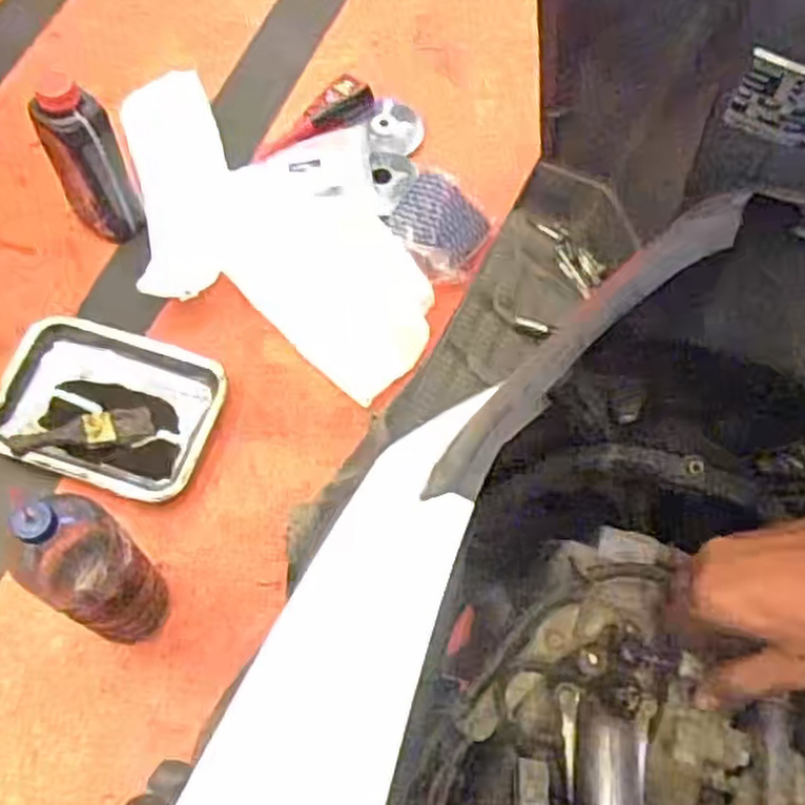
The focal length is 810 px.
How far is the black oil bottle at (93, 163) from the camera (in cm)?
102.6
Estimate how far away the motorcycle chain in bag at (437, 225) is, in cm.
108.4
